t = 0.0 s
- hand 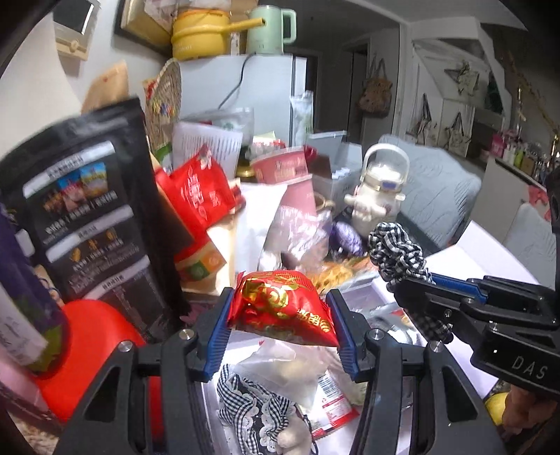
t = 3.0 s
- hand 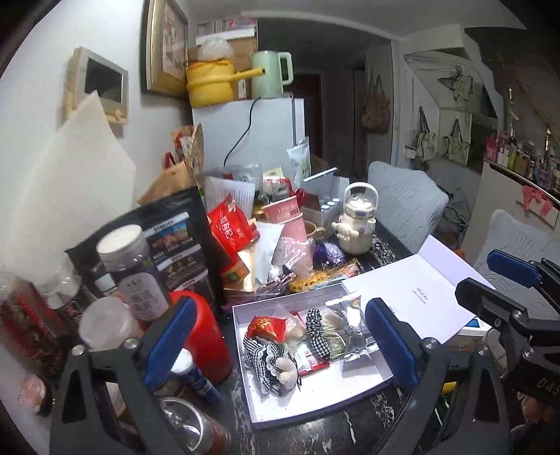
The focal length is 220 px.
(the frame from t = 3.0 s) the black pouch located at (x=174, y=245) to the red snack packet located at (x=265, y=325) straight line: 18.6 cm.
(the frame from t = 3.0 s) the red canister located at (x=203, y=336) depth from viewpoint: 24.1 cm.
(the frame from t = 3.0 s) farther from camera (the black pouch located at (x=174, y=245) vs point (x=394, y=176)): Point (x=394, y=176).
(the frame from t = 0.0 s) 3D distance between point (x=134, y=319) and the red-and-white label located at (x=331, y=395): 21.3 cm.
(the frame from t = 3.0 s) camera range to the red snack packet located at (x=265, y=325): 31.4 cm.
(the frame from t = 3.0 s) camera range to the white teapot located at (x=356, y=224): 52.4 cm.
